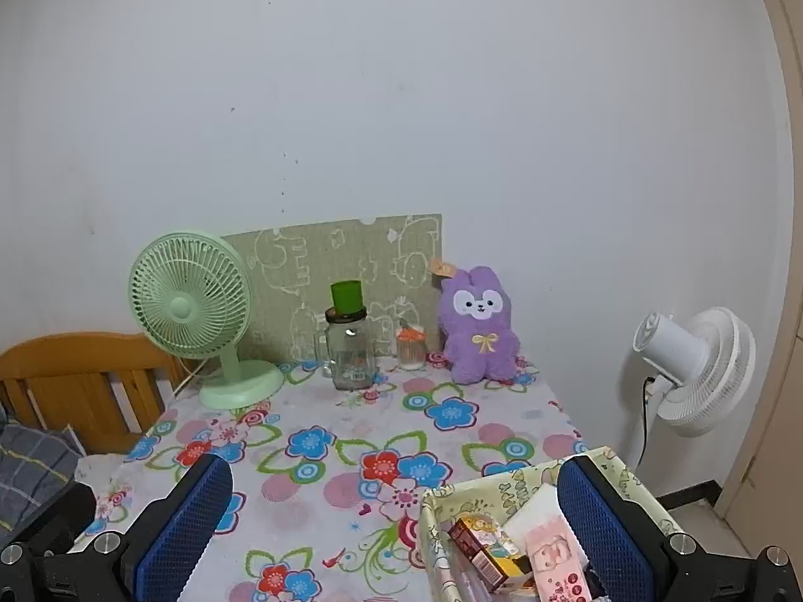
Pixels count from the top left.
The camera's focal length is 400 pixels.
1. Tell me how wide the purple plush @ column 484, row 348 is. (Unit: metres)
Close to 0.121 metres.
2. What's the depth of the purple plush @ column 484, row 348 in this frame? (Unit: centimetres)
I'd say 66.6 centimetres.
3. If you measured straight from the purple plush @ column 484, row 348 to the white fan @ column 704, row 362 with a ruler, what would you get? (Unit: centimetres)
Roughly 47.4 centimetres in a straight line.
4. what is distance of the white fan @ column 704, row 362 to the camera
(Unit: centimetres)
It's roughly 61.4 centimetres from the lens.
